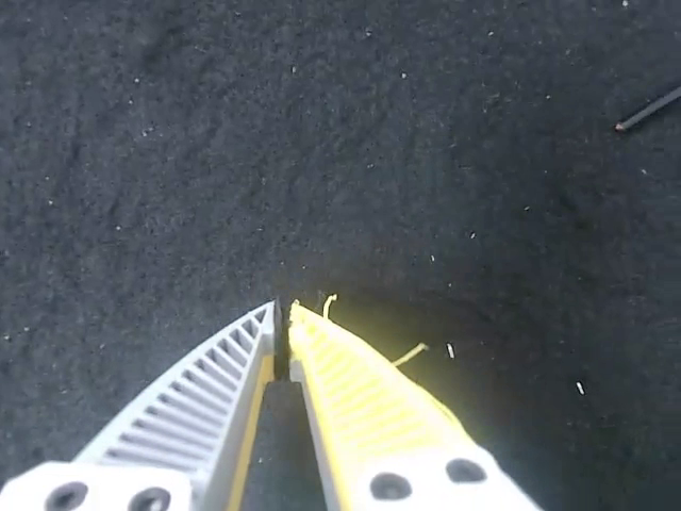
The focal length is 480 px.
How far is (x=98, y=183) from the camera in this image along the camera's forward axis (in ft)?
0.52

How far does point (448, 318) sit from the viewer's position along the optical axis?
15.1 centimetres

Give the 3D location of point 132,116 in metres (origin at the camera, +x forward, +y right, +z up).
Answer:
(0.164, -0.066, 0.044)

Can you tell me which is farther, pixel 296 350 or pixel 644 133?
pixel 644 133

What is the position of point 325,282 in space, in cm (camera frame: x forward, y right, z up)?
(15.3, -0.1, -1.1)

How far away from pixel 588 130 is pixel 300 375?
13.0cm

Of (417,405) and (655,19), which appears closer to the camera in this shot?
(417,405)

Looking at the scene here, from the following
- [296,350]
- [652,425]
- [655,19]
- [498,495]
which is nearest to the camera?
[498,495]

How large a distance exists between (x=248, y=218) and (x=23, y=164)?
7.6 centimetres

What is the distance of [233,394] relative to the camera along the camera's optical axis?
0.10 m

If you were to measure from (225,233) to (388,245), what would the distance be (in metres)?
0.05

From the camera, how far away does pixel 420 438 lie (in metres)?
0.08

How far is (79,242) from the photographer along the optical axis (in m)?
0.15

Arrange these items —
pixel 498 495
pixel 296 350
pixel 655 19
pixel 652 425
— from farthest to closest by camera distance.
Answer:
pixel 655 19, pixel 652 425, pixel 296 350, pixel 498 495

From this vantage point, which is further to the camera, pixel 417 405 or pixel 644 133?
pixel 644 133

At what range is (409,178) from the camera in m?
0.16

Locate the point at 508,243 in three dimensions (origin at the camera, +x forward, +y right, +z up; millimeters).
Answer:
(156, 58, 2)

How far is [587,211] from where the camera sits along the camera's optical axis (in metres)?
0.16

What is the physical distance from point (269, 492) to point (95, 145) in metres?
0.12

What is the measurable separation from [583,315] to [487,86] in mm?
82

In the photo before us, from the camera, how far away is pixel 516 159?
0.16m

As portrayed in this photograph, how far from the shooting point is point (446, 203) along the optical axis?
0.16 m

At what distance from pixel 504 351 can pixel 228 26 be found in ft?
0.47
